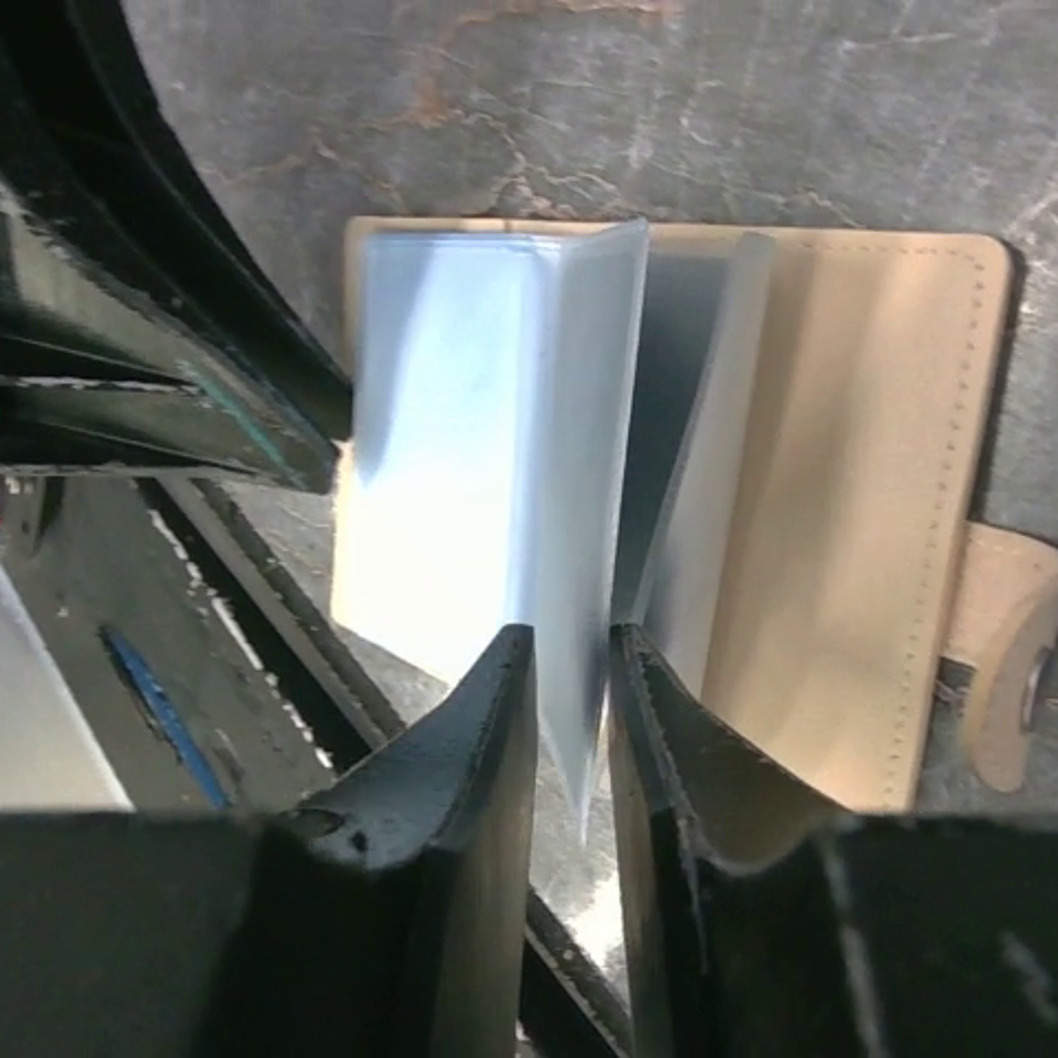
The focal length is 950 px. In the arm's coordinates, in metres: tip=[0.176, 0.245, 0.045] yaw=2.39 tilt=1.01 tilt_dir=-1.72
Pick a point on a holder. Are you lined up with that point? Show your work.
Holder: pixel (851, 488)
Where the gripper would land, going straight down: (684, 614)
Offset right in the image ≈ 0.029 m
Offset up in the image ≈ 0.023 m
Image right, in the arm's axes = (cos(yaw), sin(yaw)) = (cos(2.39), sin(2.39)) = (-0.731, 0.683)
Image up, in the arm's axes = (-sin(yaw), cos(yaw)) = (-0.683, -0.731)
Move = offset right · image right + offset up · image up = 0.029 · (-0.731, 0.683) + 0.023 · (-0.683, -0.731) = (-0.037, 0.003) m
Goal = tip + move = (0.176, 0.245) + (-0.037, 0.003) = (0.139, 0.248) m
Length of the move = √((-0.037)² + 0.003²) = 0.037 m
Lined up (within 0.02 m)? 0.037 ≥ 0.02, so no
